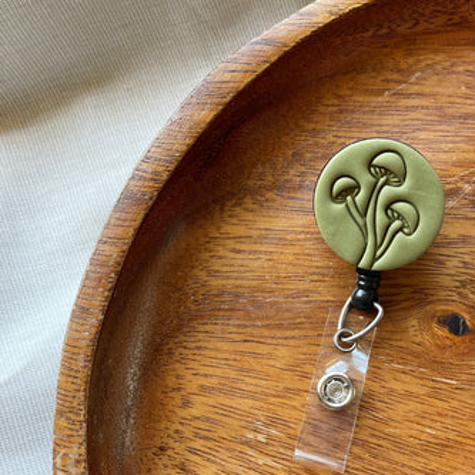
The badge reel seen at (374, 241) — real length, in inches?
3.5 inches.
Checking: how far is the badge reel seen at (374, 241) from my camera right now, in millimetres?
346 millimetres.
